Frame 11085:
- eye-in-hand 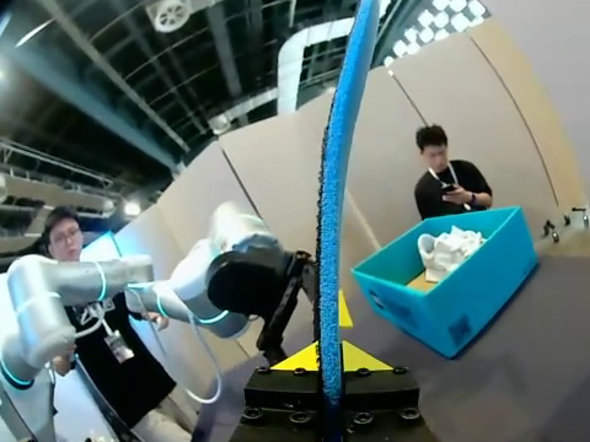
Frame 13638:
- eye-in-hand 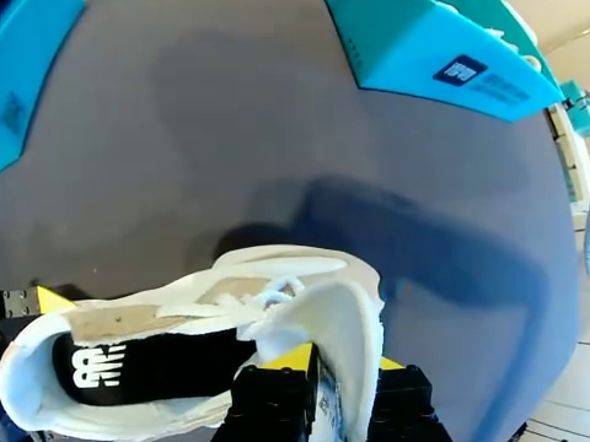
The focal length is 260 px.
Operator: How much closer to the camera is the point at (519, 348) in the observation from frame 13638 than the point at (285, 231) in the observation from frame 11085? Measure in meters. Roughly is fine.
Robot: 1.4 meters
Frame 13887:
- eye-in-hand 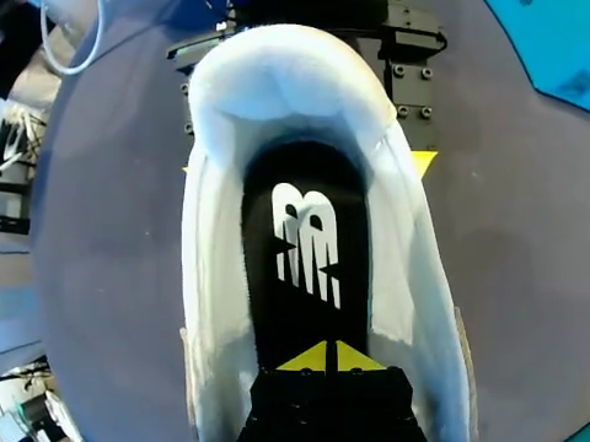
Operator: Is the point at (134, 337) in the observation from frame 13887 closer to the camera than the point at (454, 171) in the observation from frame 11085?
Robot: Yes
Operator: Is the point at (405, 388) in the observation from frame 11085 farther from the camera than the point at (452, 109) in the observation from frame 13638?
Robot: No
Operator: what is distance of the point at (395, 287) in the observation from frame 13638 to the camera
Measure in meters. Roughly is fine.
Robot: Around 0.2 meters
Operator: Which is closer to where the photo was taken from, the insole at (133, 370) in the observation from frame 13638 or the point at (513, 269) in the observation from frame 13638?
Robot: The insole at (133, 370) in the observation from frame 13638
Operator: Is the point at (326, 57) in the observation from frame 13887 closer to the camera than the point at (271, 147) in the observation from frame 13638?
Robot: Yes
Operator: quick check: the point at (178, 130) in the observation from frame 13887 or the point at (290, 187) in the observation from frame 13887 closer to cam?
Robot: The point at (290, 187) in the observation from frame 13887
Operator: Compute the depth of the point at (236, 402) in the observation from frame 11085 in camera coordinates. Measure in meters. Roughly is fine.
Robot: Around 0.6 meters
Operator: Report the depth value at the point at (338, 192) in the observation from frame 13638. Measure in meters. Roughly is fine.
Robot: Around 0.2 meters
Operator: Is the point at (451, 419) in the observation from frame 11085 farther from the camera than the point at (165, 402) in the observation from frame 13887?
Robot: Yes
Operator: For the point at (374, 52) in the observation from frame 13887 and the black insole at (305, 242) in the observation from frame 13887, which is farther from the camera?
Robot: The point at (374, 52) in the observation from frame 13887
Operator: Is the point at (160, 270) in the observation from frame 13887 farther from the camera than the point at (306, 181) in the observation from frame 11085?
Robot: No
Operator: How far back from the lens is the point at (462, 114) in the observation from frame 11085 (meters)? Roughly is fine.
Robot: Around 1.6 meters
